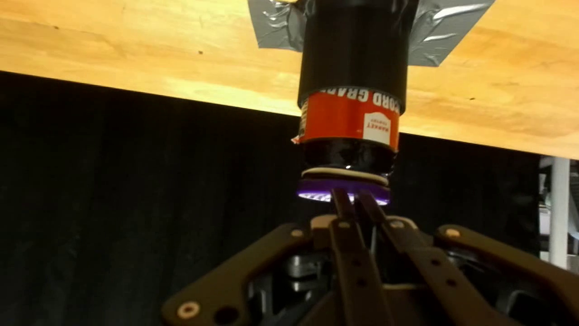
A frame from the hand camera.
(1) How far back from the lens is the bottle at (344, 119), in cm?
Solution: 19.8 cm
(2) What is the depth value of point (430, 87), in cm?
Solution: 36.6 cm
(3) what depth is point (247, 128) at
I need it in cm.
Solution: 67.6 cm
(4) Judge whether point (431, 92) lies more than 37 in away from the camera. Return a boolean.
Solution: False
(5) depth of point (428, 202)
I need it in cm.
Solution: 71.6 cm
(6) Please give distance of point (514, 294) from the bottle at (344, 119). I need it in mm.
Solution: 123 mm
